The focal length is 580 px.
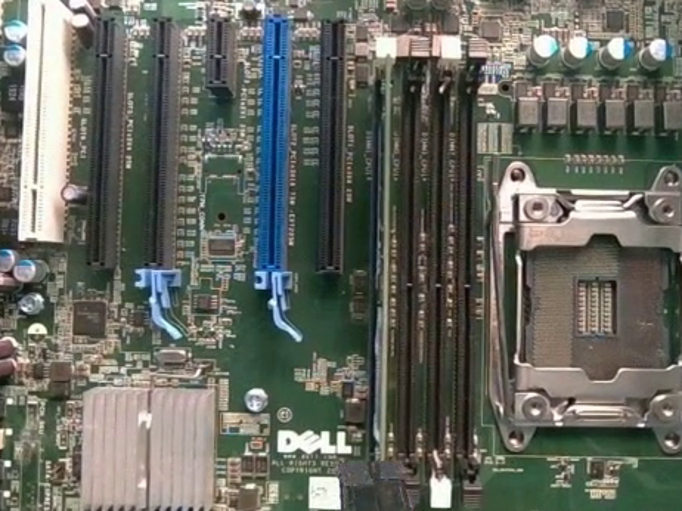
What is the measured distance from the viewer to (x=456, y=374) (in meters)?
0.207

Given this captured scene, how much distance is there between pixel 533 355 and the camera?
0.677ft

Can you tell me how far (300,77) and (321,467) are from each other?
143mm

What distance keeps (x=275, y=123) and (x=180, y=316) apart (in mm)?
78

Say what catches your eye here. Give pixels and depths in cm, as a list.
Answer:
- socket [594,309]: 20.8 cm

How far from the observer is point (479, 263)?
20.9 cm

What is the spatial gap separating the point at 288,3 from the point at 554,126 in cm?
10.7

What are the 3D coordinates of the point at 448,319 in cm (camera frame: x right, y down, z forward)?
(3.8, 2.3, 20.8)

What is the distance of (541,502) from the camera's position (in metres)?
0.207

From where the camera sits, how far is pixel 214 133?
21.5 cm

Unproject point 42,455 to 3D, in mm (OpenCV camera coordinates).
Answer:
(-109, 73, 211)

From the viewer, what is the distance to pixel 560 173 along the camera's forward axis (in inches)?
8.33

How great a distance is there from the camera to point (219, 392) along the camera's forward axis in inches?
8.28

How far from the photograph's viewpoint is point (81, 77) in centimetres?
21.6

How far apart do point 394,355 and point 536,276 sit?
0.058 meters
